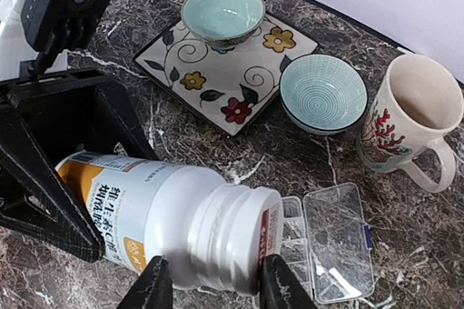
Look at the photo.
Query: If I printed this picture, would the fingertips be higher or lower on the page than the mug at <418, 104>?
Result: lower
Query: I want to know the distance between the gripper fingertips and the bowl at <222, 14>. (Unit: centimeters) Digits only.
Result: 41.4
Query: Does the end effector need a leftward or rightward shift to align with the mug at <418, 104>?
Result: right
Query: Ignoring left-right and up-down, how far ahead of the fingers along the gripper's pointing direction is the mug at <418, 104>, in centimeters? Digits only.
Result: 22.1
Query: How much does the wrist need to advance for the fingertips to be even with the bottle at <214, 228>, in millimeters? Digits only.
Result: 6
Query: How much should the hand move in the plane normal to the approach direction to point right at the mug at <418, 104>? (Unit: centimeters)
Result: right by 23.6, then down by 4.0
